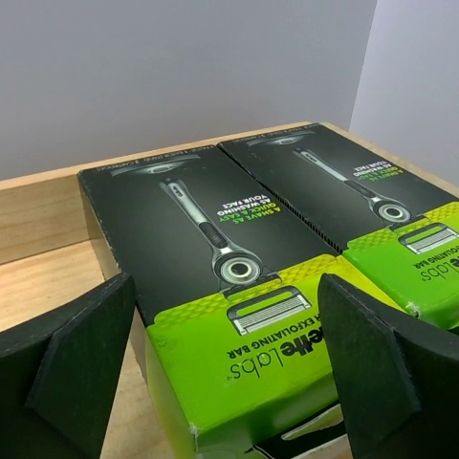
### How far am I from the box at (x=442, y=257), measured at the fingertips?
About 113 millimeters.

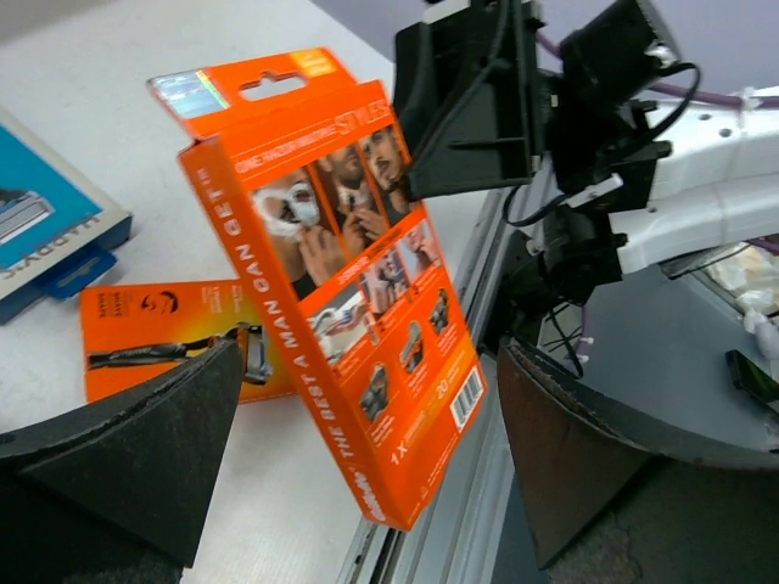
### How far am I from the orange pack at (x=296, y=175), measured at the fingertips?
About 69 millimeters.

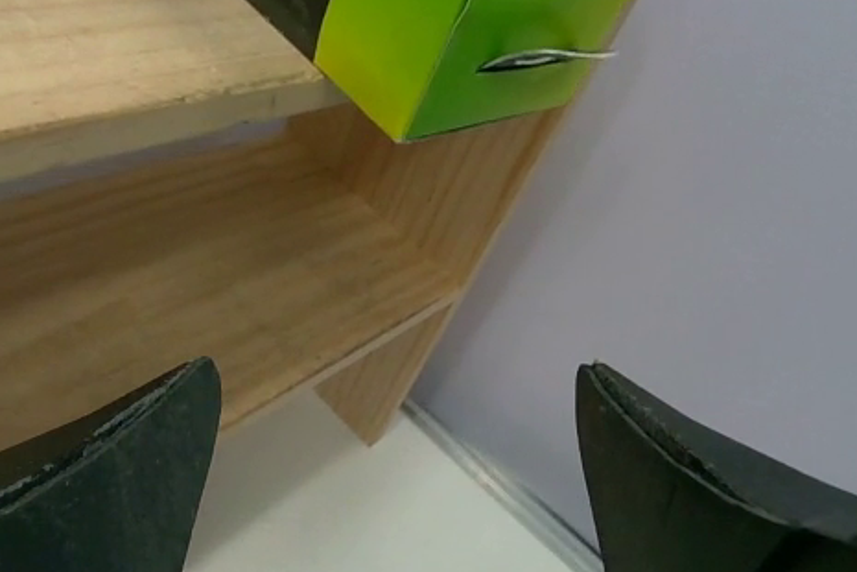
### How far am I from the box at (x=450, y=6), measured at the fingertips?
About 107 millimeters.

